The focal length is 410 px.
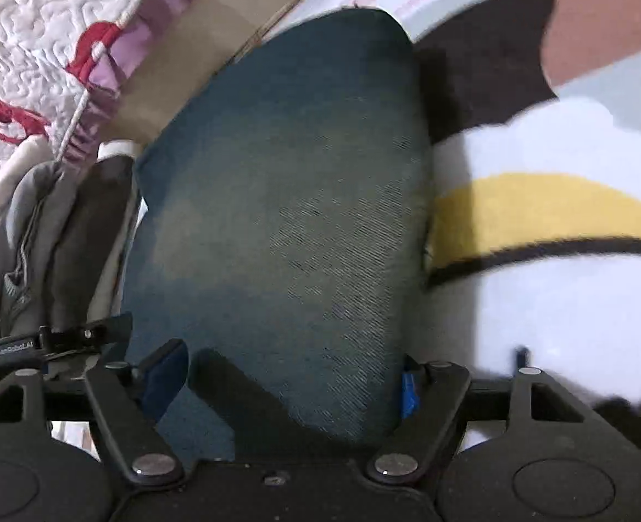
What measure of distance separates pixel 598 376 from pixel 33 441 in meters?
0.14

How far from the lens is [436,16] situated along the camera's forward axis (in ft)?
0.63

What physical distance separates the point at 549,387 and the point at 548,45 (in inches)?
5.32

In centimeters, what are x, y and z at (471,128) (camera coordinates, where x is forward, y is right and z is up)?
(15.8, 6.4, 5.5)

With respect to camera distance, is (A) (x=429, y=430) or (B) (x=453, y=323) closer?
(A) (x=429, y=430)

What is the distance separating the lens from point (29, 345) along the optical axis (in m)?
0.22

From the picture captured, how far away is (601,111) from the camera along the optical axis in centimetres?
11.3

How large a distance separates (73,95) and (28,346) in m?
0.45

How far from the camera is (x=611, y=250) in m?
0.10

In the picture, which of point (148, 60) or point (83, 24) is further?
point (148, 60)

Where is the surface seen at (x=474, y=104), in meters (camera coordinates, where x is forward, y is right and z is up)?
(0.160, 0.068, 0.067)

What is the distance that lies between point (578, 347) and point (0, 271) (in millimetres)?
547

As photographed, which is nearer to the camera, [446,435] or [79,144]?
[446,435]

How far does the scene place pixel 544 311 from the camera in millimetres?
115

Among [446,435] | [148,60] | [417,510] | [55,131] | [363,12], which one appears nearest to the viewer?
[417,510]

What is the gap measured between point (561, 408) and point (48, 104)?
2.286ft

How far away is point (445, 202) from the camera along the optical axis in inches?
6.25

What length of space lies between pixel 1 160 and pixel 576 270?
0.99m

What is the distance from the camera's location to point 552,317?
11.3 cm

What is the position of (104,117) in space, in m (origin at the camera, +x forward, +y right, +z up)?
(0.548, -0.333, 0.224)

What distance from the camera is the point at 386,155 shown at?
14.3cm

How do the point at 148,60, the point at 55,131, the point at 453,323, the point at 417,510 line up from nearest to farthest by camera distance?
the point at 417,510 < the point at 453,323 < the point at 148,60 < the point at 55,131

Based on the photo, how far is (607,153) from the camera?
0.11 m
